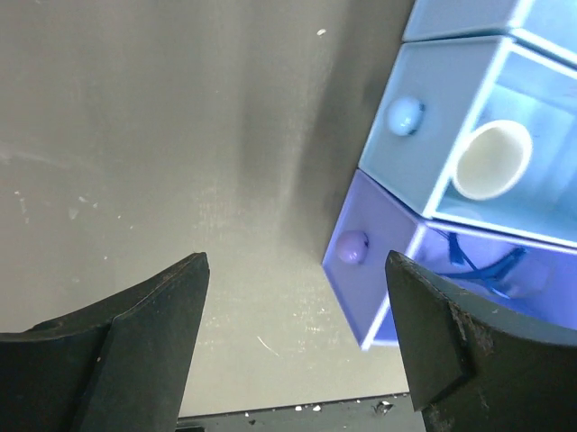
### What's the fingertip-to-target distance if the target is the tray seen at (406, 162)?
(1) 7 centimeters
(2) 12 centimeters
1

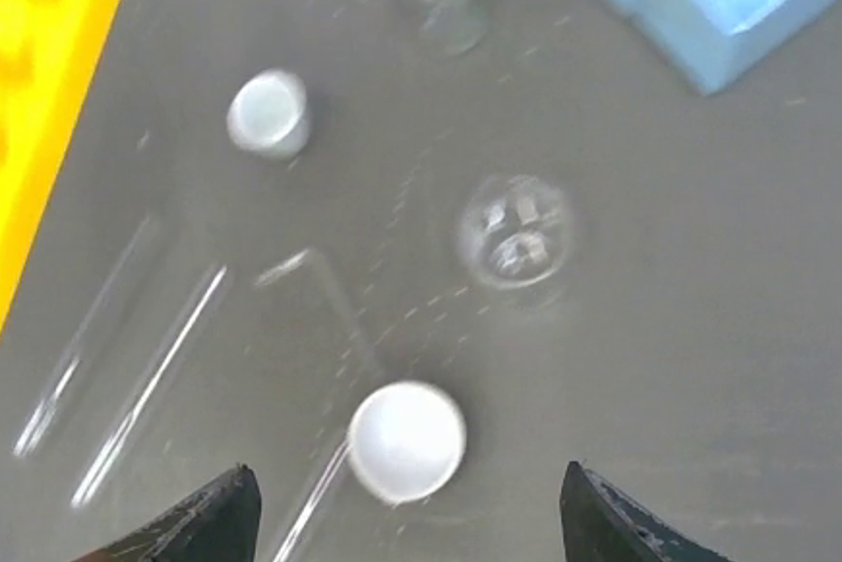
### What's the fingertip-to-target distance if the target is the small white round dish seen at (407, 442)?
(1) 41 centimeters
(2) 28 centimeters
2

